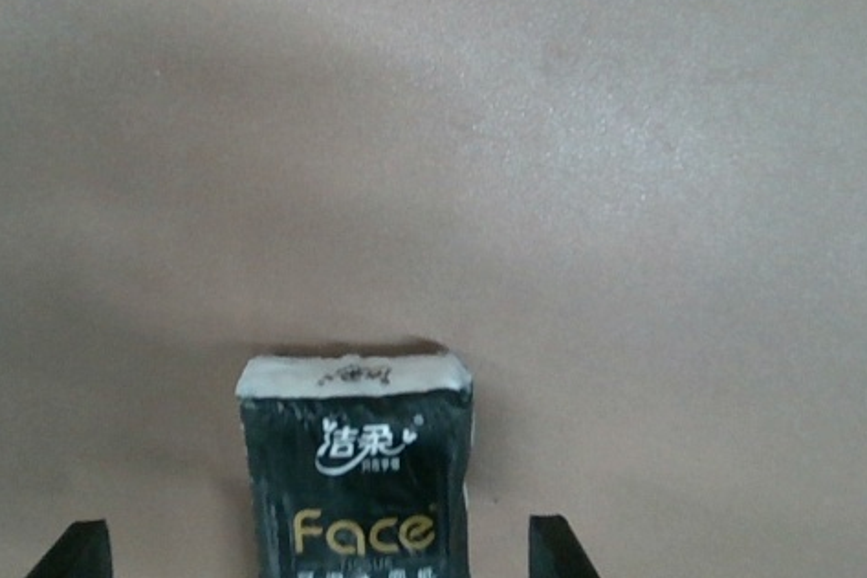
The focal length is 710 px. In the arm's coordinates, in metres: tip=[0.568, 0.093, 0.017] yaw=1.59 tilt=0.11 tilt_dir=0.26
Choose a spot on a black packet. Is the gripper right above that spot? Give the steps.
Black packet: pixel (358, 531)
Spot straight below the gripper: (320, 531)
Offset right in the picture ~ 0.008 m
Offset up in the picture ~ 0.006 m
Picture right, in the arm's axes = (cos(yaw), sin(yaw)) = (cos(1.59), sin(1.59)) = (-0.019, 1.000)
Picture up, in the arm's axes = (-sin(yaw), cos(yaw)) = (-1.000, -0.019)
Move = offset right * picture right + offset up * picture up = 0.008 * (-0.019, 1.000) + 0.006 * (-1.000, -0.019) = (-0.006, 0.008) m
Goal = tip + move = (0.568, 0.093) + (-0.006, 0.008) = (0.562, 0.101) m
Length of the move = sqrt((-0.006)**2 + 0.008**2) = 0.010 m
Lined up (within 0.02 m)? 0.010 < 0.02, so yes
